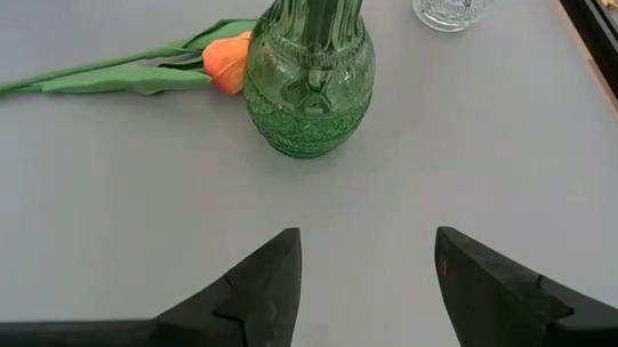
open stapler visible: No.
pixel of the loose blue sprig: Not in view.
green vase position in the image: 310,78
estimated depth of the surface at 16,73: 25.0 cm.
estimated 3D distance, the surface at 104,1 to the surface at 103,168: 14.3 cm.
